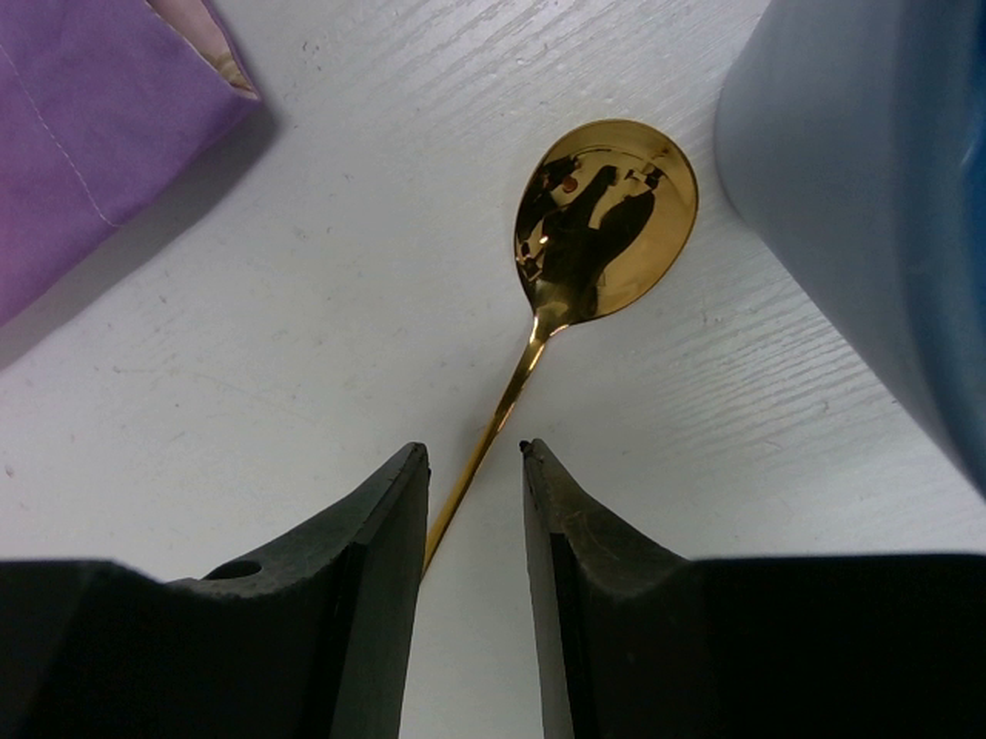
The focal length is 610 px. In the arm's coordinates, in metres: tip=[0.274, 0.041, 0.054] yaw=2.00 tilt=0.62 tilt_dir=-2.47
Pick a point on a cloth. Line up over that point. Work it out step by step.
Cloth: pixel (117, 88)
Where the gripper would land: (496, 410)
Gap right in the image ≈ -0.088 m
Gap up in the image ≈ 0.086 m
Image right, in the arm's axes = (cos(yaw), sin(yaw)) = (cos(2.00), sin(2.00)) = (-0.416, 0.909)
Image up, in the arm's axes = (-sin(yaw), cos(yaw)) = (-0.909, -0.416)
Move = gap right × image right + gap up × image up = -0.088 × (-0.416, 0.909) + 0.086 × (-0.909, -0.416) = (-0.042, -0.116) m
New position = tip + move = (0.274, 0.041) + (-0.042, -0.116) = (0.232, -0.075) m
Distance to move = √((-0.042)² + (-0.116)²) = 0.123 m
Lined up already (within 0.02 m)? 0.123 ≥ 0.02, so no
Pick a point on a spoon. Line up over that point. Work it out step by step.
Spoon: pixel (607, 211)
Where the gripper would land: (496, 410)
Gap right in the image ≈ 0.030 m
Gap up in the image ≈ 0.056 m
Image right, in the arm's axes = (cos(yaw), sin(yaw)) = (cos(2.00), sin(2.00)) = (-0.416, 0.909)
Image up, in the arm's axes = (-sin(yaw), cos(yaw)) = (-0.909, -0.416)
Move = gap right × image right + gap up × image up = 0.030 × (-0.416, 0.909) + 0.056 × (-0.909, -0.416) = (-0.063, 0.004) m
New position = tip + move = (0.274, 0.041) + (-0.063, 0.004) = (0.211, 0.045) m
Distance to move = √((-0.063)² + 0.004²) = 0.063 m
Lined up already (within 0.02 m)? 0.063 ≥ 0.02, so no
